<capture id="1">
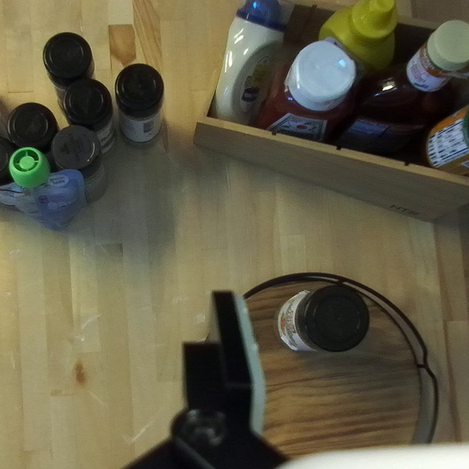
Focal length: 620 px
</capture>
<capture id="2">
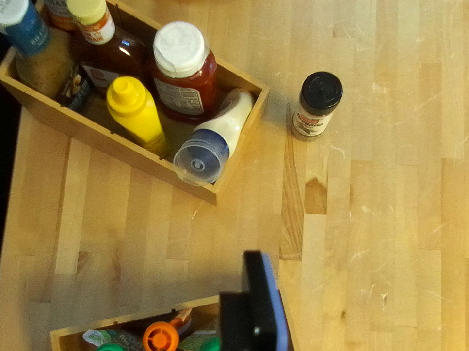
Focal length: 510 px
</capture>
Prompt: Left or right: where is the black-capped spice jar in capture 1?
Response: left

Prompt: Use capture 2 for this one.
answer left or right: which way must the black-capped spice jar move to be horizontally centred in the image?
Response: left

